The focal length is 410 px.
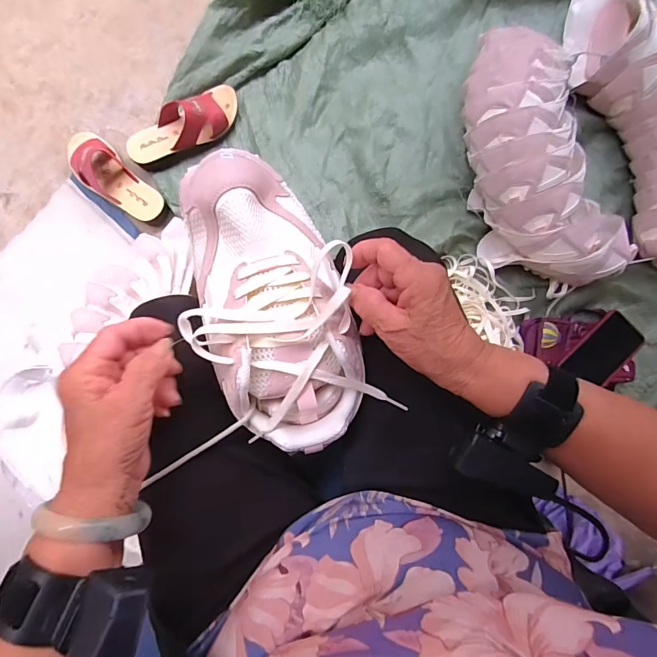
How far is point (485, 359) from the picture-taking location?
27.4 centimetres

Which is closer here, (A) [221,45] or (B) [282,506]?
(B) [282,506]

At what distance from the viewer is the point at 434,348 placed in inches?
10.70

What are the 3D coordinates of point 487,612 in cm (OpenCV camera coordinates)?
(8.7, 15.6, 22.2)

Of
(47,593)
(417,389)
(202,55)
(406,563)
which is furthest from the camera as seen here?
(202,55)

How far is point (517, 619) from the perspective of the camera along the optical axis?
214 mm

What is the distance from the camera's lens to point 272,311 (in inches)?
12.19

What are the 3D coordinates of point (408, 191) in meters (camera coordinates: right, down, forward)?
(0.149, -0.257, 0.759)

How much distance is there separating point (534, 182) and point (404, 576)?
0.60 m

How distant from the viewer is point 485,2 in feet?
2.61

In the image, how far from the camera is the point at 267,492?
0.35 meters

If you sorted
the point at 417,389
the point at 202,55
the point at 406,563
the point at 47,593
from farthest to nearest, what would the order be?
1. the point at 202,55
2. the point at 417,389
3. the point at 406,563
4. the point at 47,593

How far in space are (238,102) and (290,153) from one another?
0.460 feet

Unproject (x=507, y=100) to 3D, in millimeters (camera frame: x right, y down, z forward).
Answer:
(285, -364, 646)

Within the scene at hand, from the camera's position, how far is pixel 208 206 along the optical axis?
1.025 feet

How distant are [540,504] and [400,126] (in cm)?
74.4

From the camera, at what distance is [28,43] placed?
2.680 ft

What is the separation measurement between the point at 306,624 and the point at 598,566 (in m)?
0.61

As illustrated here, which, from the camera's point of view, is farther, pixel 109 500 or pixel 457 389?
pixel 457 389

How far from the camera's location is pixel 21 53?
0.81 meters

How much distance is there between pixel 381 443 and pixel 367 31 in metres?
0.80

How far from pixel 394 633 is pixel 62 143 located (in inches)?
36.65

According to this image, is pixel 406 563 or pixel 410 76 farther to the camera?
pixel 410 76
